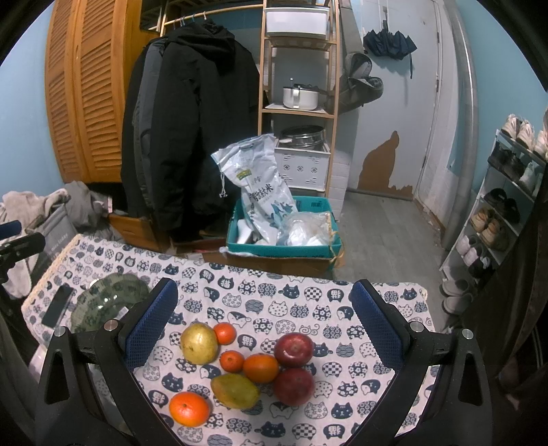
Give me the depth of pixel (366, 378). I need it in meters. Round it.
Approximately 0.29 m.
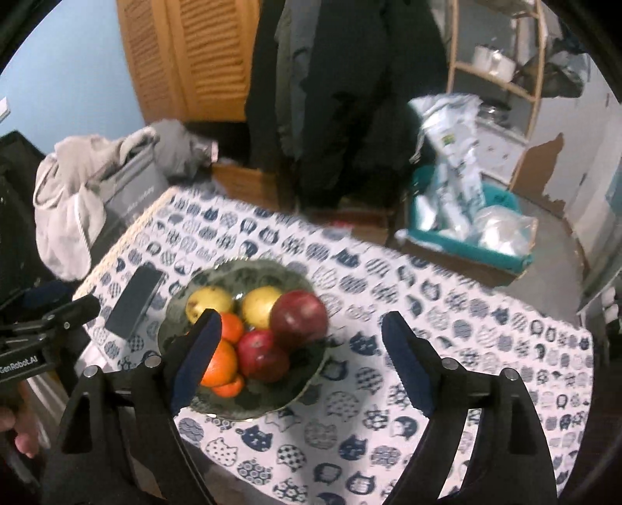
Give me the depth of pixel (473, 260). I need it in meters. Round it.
Approximately 0.44 m.
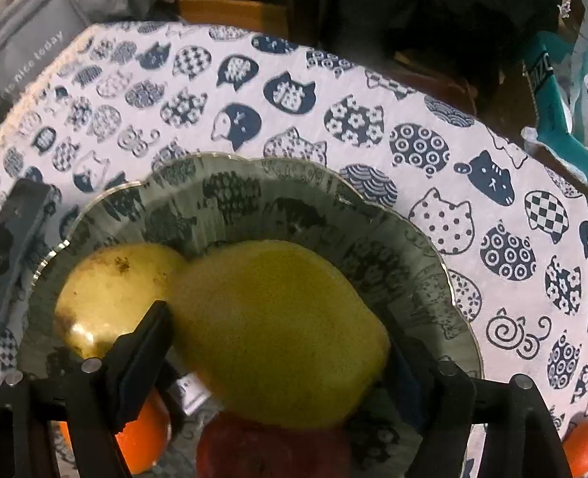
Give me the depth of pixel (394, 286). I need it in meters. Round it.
Approximately 0.16 m.
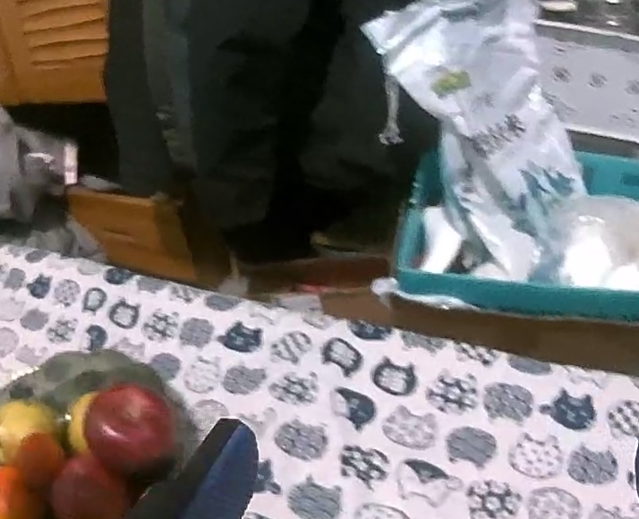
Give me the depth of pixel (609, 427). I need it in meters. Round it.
Approximately 0.38 m.
